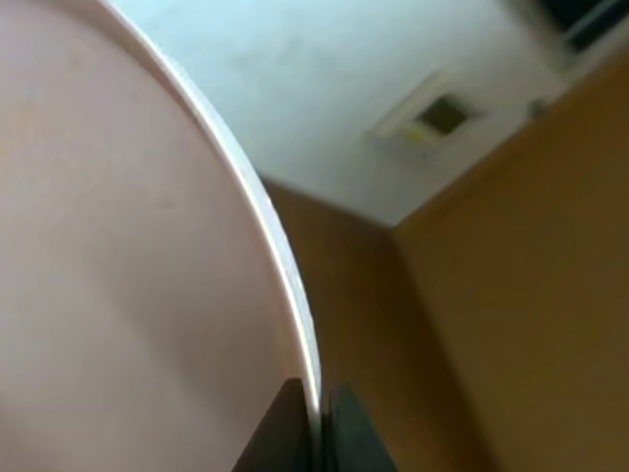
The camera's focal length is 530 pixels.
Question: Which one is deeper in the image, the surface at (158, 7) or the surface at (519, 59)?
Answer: surface at (519, 59)

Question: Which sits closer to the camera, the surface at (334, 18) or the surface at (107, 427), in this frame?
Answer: surface at (107, 427)

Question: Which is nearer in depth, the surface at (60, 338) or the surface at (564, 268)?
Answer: surface at (60, 338)

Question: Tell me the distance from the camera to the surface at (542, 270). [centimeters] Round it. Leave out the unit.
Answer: 70

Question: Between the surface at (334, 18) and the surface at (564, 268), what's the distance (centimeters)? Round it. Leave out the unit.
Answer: 43

